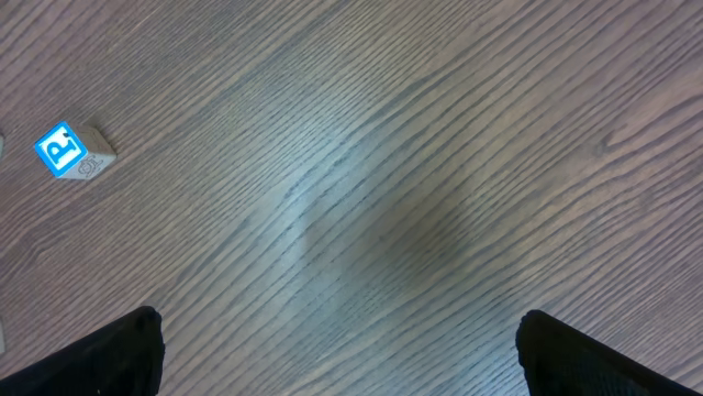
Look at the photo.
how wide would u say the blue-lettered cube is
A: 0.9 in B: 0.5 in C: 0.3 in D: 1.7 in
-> D
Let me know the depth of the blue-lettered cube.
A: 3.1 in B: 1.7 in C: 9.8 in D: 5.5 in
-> C
